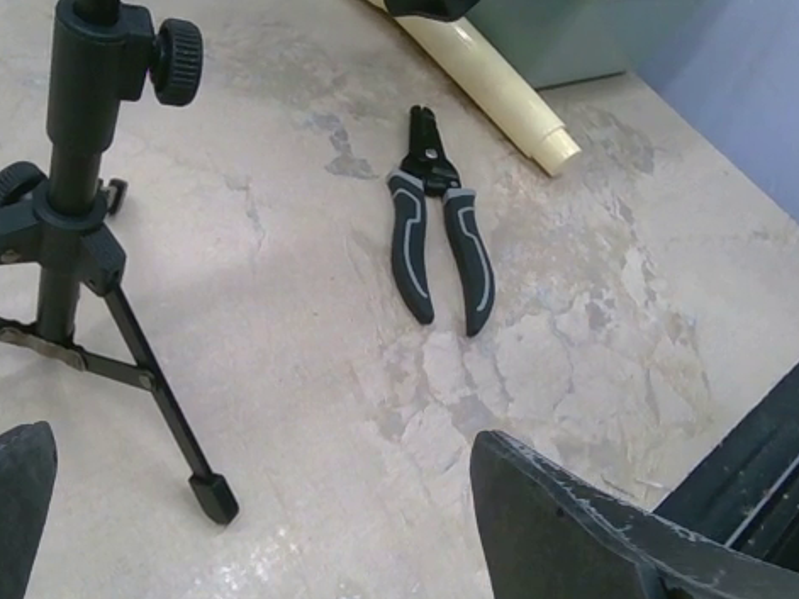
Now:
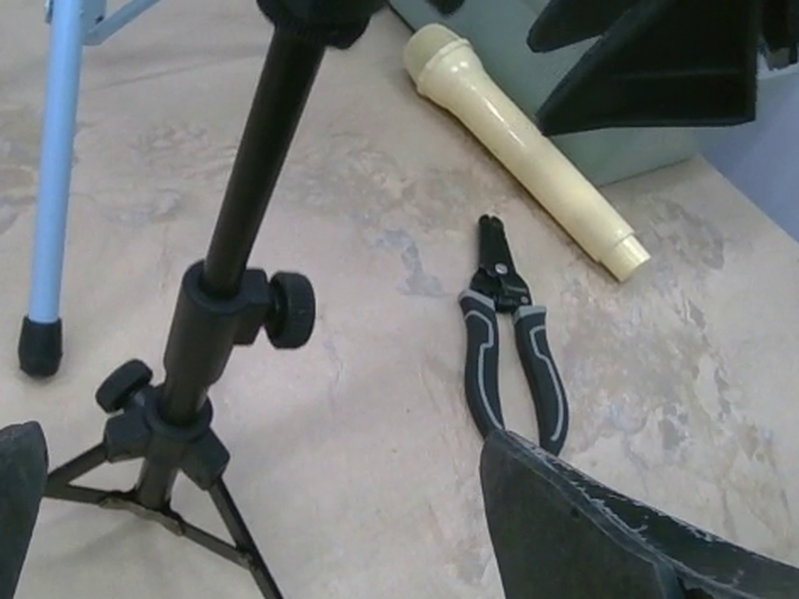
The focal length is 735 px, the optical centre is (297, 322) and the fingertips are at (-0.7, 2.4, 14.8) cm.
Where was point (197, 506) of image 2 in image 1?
[102, 340]
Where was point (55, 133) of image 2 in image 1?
out of view
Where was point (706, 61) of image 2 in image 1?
out of view
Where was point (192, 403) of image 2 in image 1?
[83, 187]
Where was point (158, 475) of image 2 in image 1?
[56, 294]
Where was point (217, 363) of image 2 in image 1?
[105, 124]
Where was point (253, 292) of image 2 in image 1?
[134, 26]
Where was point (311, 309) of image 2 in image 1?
[196, 56]
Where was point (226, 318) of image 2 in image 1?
[104, 45]
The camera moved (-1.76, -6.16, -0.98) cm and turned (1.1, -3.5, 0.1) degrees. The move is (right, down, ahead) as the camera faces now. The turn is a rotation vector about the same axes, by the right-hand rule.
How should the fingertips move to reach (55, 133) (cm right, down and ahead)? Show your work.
Same point in image 1: out of view, so can't triangulate
Depth ≈ 30.4 cm
Right of the camera = (x - centre x) * depth / focal length = (55 - 297) * 30.4 / 735 = -10.0 cm
Down from the camera = (y - centre y) * depth / focal length = (133 - 322) * 30.4 / 735 = -7.8 cm
From the fingertips = (right, down, depth) - fingertips = (-10.0, -7.8, 30.4) - (-0.7, 2.4, 14.8) = (-9.3, -10.2, 15.6) cm
Between the fingers? no
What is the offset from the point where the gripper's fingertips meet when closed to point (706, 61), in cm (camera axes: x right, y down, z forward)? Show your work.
Same point in image 1: out of view, so can't triangulate
Depth ≈ 27.3 cm
Right of the camera ≈ 15.4 cm
Down from the camera ≈ -9.8 cm
From the fingertips = (right, down, depth) - fingertips = (15.4, -9.8, 27.3) - (-0.7, 2.4, 14.8) = (16.1, -12.2, 12.5) cm
Between the fingers? no
